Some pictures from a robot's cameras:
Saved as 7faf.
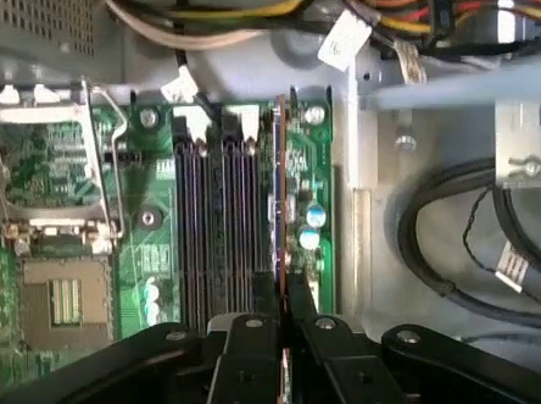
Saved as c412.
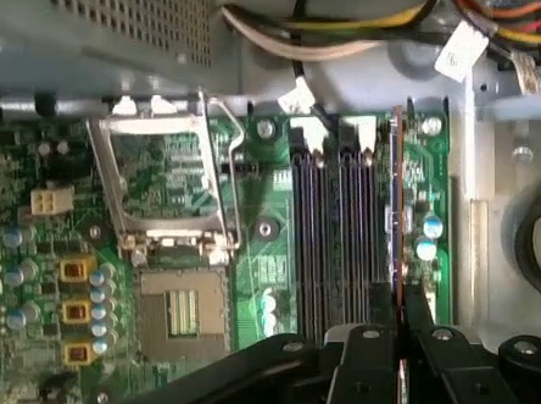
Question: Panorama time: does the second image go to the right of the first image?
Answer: no

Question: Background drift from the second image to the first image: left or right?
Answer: left

